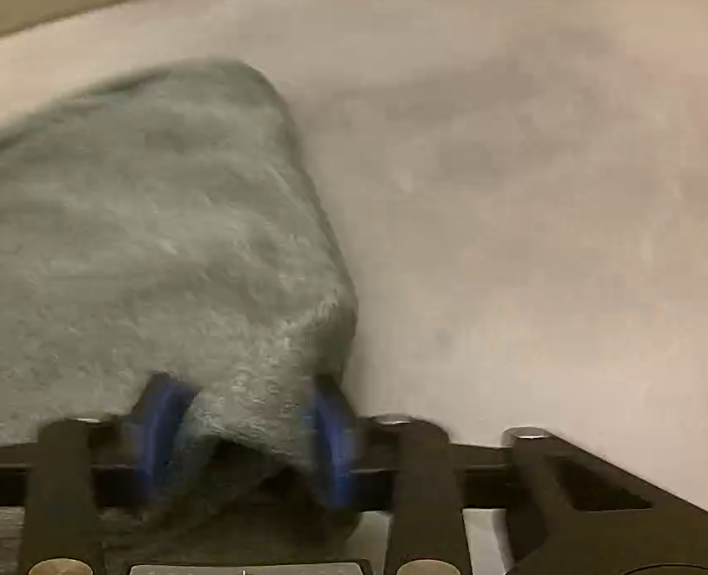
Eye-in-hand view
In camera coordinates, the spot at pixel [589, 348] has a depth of 18.5 centimeters.
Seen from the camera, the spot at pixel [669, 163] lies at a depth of 24.4 centimeters.
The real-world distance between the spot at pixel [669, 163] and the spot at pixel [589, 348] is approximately 11.3 centimeters.
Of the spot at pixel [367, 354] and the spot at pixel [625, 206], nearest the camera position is the spot at pixel [367, 354].
